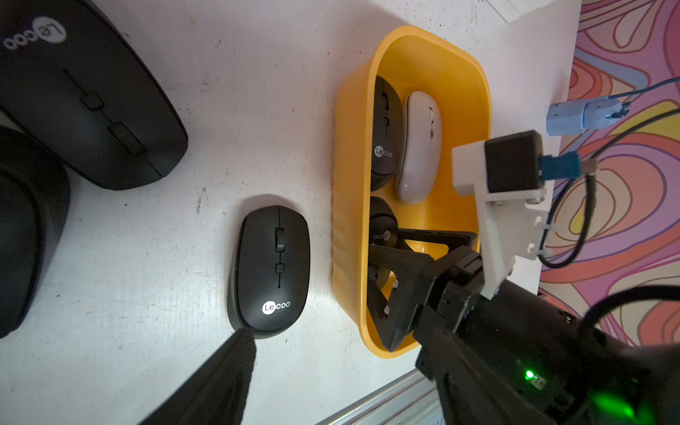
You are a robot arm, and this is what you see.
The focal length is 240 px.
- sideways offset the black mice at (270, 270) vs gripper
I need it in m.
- 0.050 meters left
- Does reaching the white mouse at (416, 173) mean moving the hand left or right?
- right
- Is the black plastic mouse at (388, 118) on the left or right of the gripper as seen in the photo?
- right
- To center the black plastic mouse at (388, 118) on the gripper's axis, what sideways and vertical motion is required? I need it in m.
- 0.043 meters right / 0.060 meters up
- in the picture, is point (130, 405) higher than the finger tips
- no
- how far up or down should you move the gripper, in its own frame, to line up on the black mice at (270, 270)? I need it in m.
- 0.026 meters down
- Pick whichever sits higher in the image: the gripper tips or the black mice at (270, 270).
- the black mice at (270, 270)
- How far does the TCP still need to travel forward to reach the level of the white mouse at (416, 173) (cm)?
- approximately 17.5 centimeters
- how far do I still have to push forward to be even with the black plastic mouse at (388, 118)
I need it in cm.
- approximately 16.0 centimeters
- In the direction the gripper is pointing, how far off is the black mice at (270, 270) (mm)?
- approximately 71 millimeters
